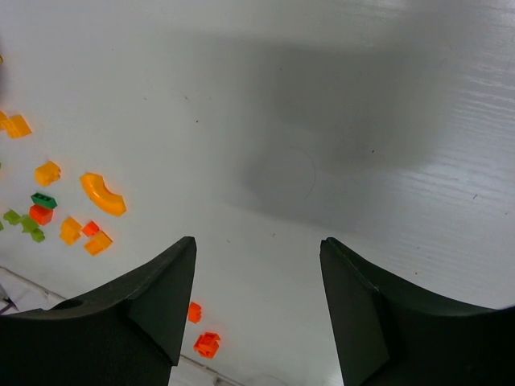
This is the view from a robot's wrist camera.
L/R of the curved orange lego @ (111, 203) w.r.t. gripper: left
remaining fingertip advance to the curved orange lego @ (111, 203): 3 inches
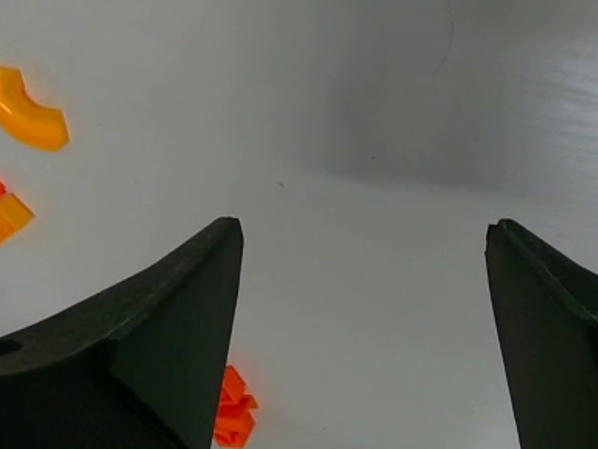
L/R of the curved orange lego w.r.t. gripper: left
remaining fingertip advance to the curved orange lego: 4 inches
